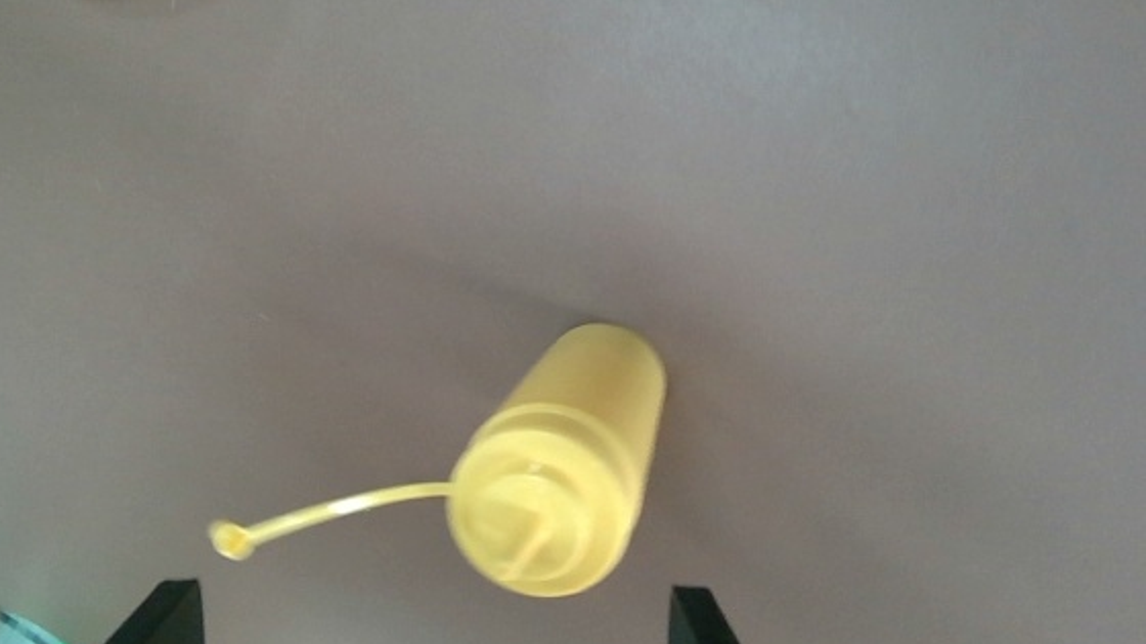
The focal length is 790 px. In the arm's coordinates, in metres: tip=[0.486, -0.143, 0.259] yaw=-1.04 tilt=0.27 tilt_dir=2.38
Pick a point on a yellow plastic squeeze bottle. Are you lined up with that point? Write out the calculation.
Yellow plastic squeeze bottle: pixel (543, 493)
Where the gripper would land: (536, 443)
Error right in the picture: about 0.003 m
Error up in the picture: about -0.015 m
Picture right, in the arm's axes = (cos(yaw), sin(yaw)) = (cos(-1.04), sin(-1.04)) = (0.506, -0.862)
Picture up, in the arm's axes = (-sin(yaw), cos(yaw)) = (0.862, 0.506)
Move = error right * picture right + error up * picture up = 0.003 * (0.506, -0.862) + (-0.015) * (0.862, 0.506) = (-0.011, -0.010) m
New position = tip + move = (0.486, -0.143) + (-0.011, -0.010) = (0.475, -0.153) m
Distance to move = sqrt((-0.011)^2 + (-0.010)^2) = 0.015 m
Lined up (within 0.02 m)? 0.015 < 0.02, so yes
